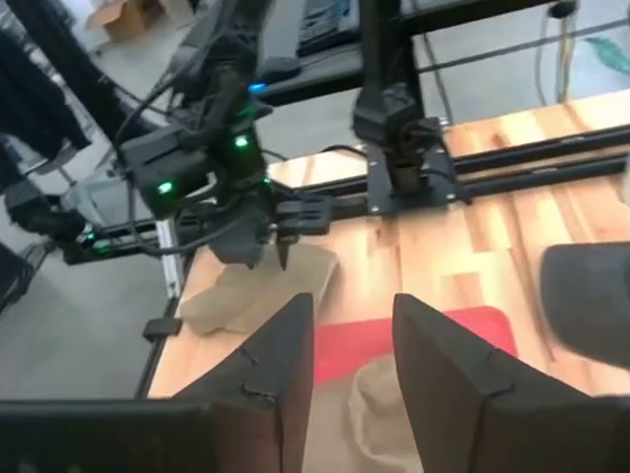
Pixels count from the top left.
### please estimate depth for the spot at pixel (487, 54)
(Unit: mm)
The spot at pixel (487, 54) sits about 2421mm away.

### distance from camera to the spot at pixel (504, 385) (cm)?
I'd estimate 6.2cm.

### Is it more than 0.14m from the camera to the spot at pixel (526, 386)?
no

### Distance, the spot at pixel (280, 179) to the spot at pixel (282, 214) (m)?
About 0.302m.

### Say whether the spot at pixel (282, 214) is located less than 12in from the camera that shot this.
no

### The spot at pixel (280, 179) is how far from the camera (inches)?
30.7in.

